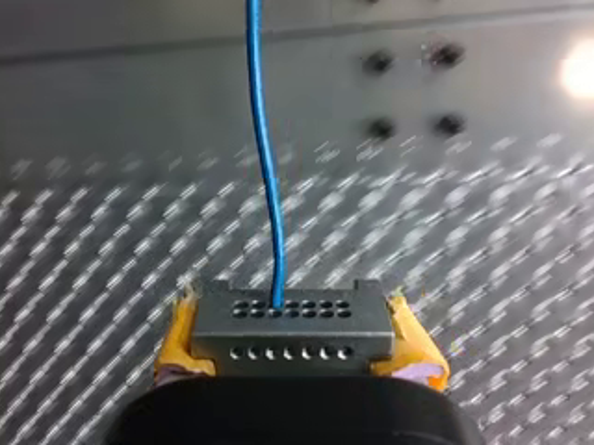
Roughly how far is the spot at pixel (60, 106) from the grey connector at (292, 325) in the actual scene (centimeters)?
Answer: Approximately 21.4 centimeters
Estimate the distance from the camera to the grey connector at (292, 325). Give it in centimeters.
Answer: Approximately 11.7 centimeters
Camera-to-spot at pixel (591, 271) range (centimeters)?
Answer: Approximately 27.2 centimeters
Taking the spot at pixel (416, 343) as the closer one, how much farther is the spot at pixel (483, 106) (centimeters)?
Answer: Approximately 13.6 centimeters
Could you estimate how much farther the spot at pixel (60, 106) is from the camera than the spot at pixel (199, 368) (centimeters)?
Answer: Approximately 16.4 centimeters
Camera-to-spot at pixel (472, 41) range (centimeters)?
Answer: Approximately 24.7 centimeters
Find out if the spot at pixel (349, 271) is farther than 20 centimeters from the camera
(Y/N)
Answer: Y
